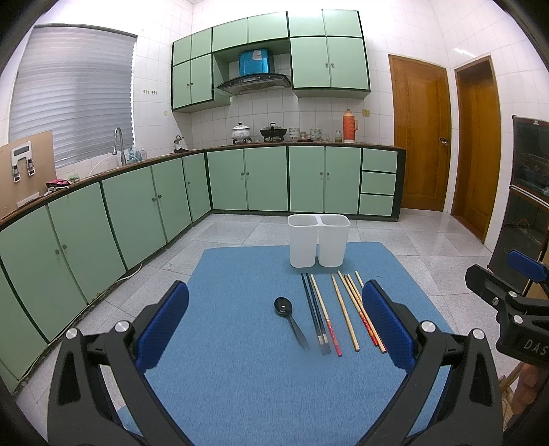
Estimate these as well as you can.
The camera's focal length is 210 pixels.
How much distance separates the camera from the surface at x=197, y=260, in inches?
roughly 58.9in
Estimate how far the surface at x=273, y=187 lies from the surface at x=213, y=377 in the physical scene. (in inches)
roughly 79.0in
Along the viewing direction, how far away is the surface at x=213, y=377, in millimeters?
roughly 255mm
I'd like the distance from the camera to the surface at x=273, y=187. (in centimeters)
roughly 216.0cm
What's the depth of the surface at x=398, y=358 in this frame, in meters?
roughly 0.062m
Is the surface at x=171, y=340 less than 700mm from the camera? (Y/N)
Y
